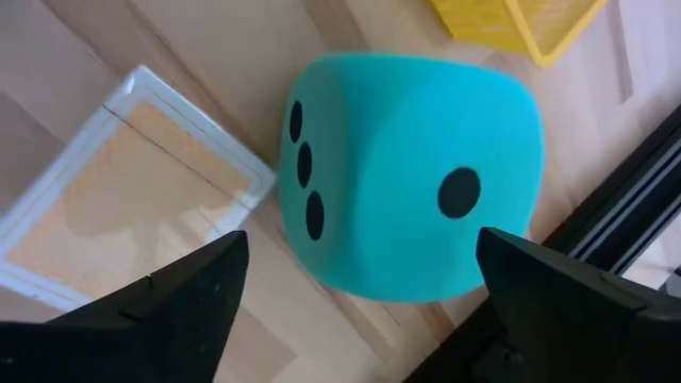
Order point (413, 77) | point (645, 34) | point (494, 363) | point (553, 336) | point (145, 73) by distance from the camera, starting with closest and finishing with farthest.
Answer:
point (553, 336), point (413, 77), point (145, 73), point (494, 363), point (645, 34)

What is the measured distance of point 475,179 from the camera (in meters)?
0.113

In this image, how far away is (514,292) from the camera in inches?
3.51

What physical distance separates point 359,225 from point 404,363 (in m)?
0.183

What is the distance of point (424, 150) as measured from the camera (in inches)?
4.03

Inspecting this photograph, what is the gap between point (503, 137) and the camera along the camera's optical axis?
0.113 meters

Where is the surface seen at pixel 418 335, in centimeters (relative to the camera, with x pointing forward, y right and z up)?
(24.0, 5.5, -10.2)

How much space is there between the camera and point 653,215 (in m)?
0.287

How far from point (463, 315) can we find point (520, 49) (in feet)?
0.614

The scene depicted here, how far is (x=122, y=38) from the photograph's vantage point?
133 mm

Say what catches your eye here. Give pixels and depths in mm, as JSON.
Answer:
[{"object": "yellow basket", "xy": [522, 21], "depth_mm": 132}, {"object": "teal die", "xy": [410, 175], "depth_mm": 103}]

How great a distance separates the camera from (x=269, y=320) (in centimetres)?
19.1

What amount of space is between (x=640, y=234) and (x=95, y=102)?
1.271ft

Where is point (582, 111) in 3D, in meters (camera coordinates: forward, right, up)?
(0.247, 0.175, 0.056)

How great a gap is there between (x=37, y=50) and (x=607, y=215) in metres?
0.347

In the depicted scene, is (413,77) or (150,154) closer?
(413,77)

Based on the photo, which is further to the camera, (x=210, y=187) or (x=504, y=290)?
(x=210, y=187)

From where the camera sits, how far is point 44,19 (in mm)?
122
